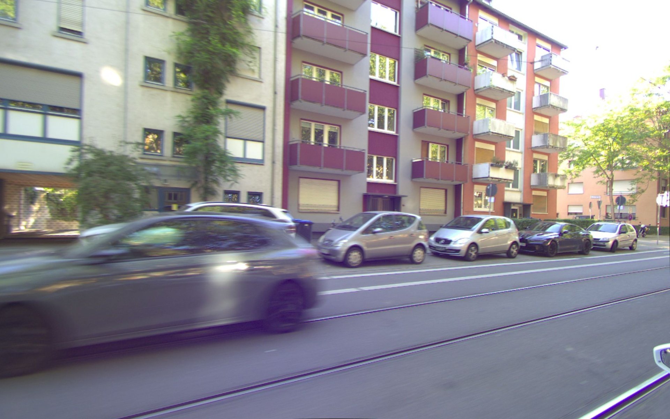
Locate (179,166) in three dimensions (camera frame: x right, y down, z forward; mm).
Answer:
(-6182, -1710, 13402)

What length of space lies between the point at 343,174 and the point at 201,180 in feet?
23.2

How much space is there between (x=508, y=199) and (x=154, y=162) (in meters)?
21.6

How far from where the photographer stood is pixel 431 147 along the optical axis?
70.8 ft

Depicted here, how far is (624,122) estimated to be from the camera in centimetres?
3216

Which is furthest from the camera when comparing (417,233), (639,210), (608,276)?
(639,210)

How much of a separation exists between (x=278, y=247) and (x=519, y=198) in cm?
2469

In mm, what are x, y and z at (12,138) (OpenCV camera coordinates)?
(-10428, -2270, 11032)

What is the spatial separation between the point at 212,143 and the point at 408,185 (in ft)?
37.7

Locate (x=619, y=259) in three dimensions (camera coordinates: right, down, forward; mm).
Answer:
(10147, 1631, 12356)

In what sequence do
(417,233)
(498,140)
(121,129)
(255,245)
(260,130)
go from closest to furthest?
1. (255,245)
2. (417,233)
3. (121,129)
4. (260,130)
5. (498,140)

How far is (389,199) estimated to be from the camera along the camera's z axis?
20.0 metres

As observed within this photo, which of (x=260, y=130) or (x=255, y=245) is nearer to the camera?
(x=255, y=245)

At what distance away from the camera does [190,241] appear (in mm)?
4161

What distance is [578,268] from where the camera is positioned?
9.81 metres

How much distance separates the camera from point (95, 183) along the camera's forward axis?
33.1 ft

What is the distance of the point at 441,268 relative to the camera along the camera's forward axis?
9.31 metres

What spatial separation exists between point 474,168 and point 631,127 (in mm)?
24339

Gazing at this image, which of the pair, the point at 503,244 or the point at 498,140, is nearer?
the point at 503,244

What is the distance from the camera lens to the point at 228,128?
47.4 feet

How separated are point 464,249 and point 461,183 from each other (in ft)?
35.9

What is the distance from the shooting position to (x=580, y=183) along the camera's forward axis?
146 feet

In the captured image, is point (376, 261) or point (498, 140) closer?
point (376, 261)
